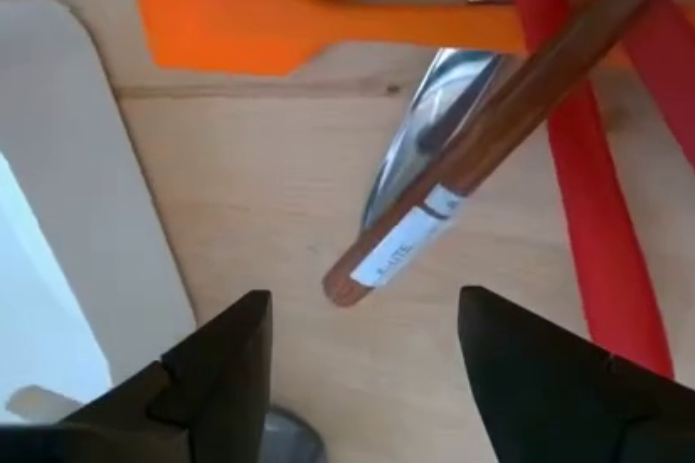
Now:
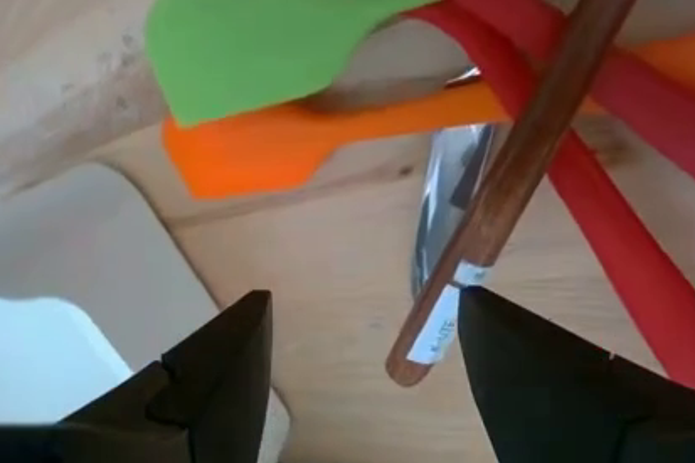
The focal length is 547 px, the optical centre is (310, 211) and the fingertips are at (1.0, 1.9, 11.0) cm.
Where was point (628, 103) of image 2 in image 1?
[655, 63]
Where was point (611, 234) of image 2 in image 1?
[588, 203]
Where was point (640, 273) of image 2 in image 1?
[603, 250]
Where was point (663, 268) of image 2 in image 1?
[628, 249]
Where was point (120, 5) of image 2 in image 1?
out of view
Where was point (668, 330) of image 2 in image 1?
[611, 314]
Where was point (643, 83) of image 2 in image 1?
[681, 41]
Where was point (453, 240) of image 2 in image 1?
[426, 170]
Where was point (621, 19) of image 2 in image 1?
out of view
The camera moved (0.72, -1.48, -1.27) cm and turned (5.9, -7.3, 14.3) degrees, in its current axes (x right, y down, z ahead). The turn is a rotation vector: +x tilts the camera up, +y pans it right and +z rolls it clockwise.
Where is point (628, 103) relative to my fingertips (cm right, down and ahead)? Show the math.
Same point in image 1: (655, 63)
Lens distortion: small
Without the rotation = (655, 63) rotated by (-5.9, 7.3, -14.3) degrees = (702, 18)
Disparity in y = 18 − 103 = -85 px
Pixels from centre = 18 − 211 = -193 px
Depth = (focal length × move down − pixels from centre × move ahead) ÷ disparity = (547 × (-1.48) − (-193) × (-1.27)) ÷ (-85) = (-809.56 − 245.11) ÷ (-85) = -1054.67 ÷ (-85) = 12.4 cm
Right of the camera = (x − centre x) × depth ÷ focal length = (628 − 310) × 12.4 ÷ 547 = 7.2 cm
Down from the camera = (y − centre y) × depth ÷ focal length = (103 − 211) × 12.4 ÷ 547 = -2.4 cm
From the fingertips = (right, down, depth) − fingertips = (7.2, -2.4, 12.4) − (1.0, 1.9, 11.0) = (6.2, -4.3, 1.4) cm
Between the fingers? no
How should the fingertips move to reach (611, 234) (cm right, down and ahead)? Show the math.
Same point in image 1: (588, 203)
Lens distortion: small
Without the rotation = (588, 203) rotated by (-5.9, 7.3, -14.3) degrees = (676, 178)
Disparity in x = 676 − 611 = 65 px
Pixels from centre = 676 − 310 = 366 px
Depth = (focal length × move right − pixels from centre × move ahead) ÷ disparity = (547 × 0.72 − 366 × (-1.27)) ÷ 65 = (393.84 − (-464.82)) ÷ 65 = 858.66 ÷ 65 = 13.2 cm
Right of the camera = (x − centre x) × depth ÷ focal length = (611 − 310) × 13.2 ÷ 547 = 7.3 cm
Down from the camera = (y − centre y) × depth ÷ focal length = (234 − 211) × 13.2 ÷ 547 = 0.6 cm
From the fingertips = (right, down, depth) − fingertips = (7.3, 0.6, 13.2) − (1.0, 1.9, 11.0) = (6.3, -1.3, 2.2) cm
Between the fingers? no
